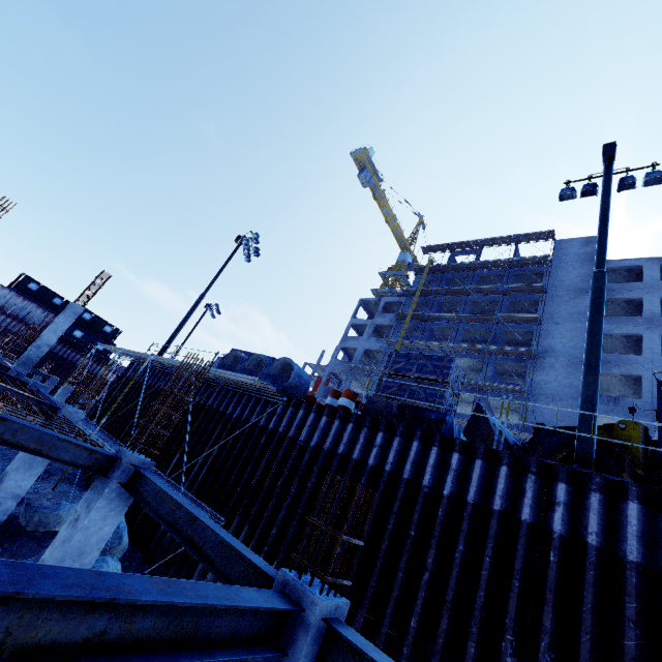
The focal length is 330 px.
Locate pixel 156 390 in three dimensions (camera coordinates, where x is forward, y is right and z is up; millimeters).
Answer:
(16797, -8845, -3018)

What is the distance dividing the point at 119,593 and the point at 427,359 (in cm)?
965

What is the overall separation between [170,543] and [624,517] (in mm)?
11826

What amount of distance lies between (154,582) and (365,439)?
7163 mm

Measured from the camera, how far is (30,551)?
8.55 metres

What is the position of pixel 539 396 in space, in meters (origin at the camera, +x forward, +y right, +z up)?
(29.55, 18.61, -5.86)

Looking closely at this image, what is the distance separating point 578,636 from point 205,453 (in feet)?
35.3

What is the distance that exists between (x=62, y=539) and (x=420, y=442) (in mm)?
7474

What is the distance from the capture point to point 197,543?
15.5ft

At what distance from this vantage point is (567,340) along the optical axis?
1224 inches

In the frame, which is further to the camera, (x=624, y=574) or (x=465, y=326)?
(x=465, y=326)

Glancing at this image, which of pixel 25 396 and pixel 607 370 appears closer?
pixel 25 396

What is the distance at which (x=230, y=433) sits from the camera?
12086 mm

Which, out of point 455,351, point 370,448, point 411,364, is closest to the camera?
point 370,448

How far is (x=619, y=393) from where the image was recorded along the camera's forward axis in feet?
100

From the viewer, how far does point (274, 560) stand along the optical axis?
27.9ft

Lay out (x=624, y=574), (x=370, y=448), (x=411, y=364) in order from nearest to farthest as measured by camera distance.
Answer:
1. (x=624, y=574)
2. (x=370, y=448)
3. (x=411, y=364)

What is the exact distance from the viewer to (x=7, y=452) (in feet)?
49.9

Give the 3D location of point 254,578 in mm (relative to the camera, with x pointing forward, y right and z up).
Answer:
(3975, -913, -2975)

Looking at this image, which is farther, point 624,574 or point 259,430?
point 259,430

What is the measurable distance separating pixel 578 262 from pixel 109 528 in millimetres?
43446

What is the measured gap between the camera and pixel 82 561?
5926 mm

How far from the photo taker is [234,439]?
11.7m
